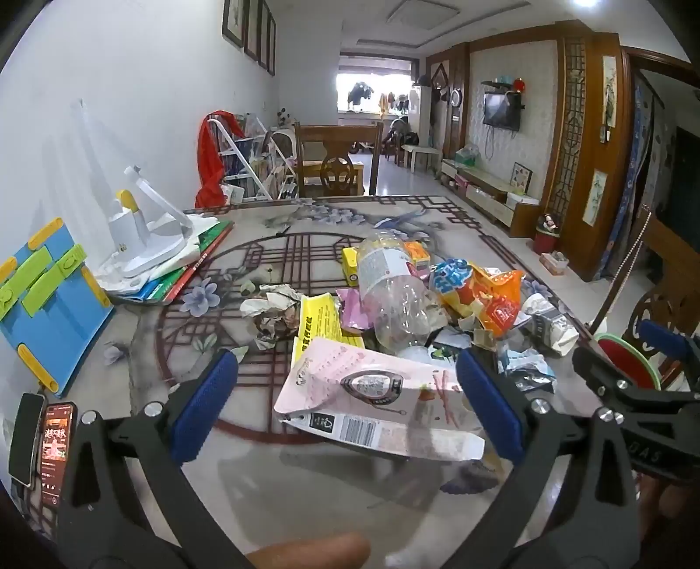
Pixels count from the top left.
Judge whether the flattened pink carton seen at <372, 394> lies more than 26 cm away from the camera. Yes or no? No
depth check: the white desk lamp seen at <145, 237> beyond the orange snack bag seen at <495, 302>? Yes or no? Yes
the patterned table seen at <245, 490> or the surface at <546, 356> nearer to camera The patterned table seen at <245, 490>
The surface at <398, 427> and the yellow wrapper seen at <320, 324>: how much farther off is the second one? 10.6 cm
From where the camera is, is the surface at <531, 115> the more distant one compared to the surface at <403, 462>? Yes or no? Yes
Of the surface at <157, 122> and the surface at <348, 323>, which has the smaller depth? The surface at <348, 323>
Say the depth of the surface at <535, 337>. 29.2 cm
